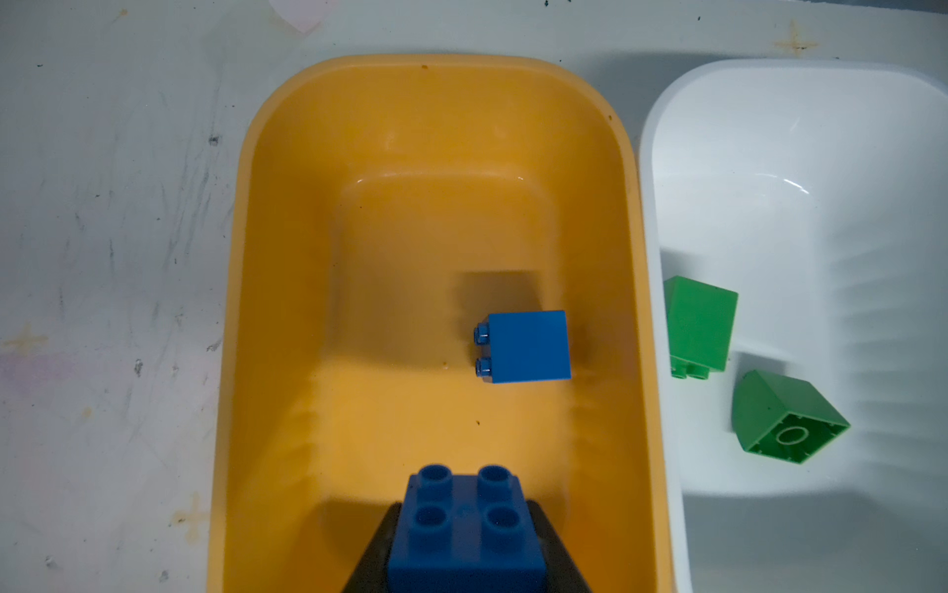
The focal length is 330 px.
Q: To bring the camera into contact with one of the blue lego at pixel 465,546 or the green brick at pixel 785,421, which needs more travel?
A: the green brick
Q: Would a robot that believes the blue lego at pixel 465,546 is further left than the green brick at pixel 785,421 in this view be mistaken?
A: no
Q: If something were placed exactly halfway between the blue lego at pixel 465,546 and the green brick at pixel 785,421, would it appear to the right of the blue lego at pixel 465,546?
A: yes
